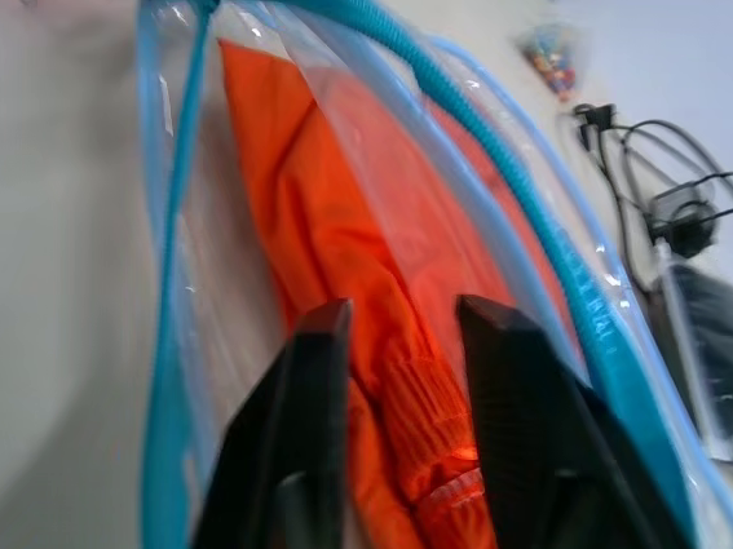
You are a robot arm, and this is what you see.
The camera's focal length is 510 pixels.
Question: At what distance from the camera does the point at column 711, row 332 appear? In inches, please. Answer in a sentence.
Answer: The z-distance from the camera to the point at column 711, row 332 is 14.1 inches.

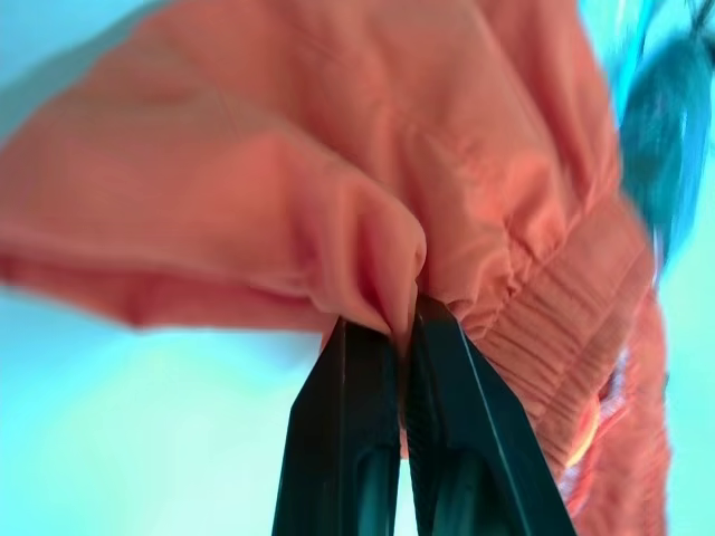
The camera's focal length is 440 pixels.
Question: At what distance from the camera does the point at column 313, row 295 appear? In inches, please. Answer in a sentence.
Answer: The z-distance from the camera to the point at column 313, row 295 is 3.1 inches.

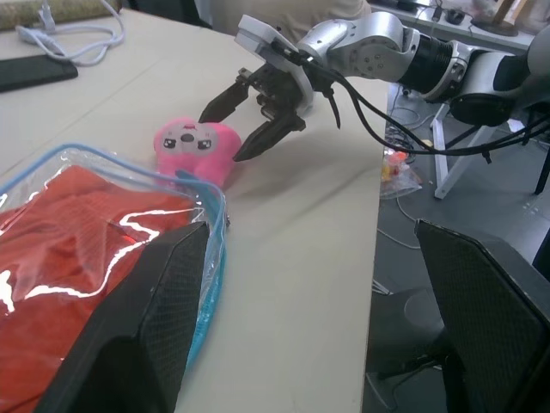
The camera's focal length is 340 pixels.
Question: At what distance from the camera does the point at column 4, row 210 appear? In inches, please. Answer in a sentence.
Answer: The z-distance from the camera to the point at column 4, row 210 is 12.0 inches.

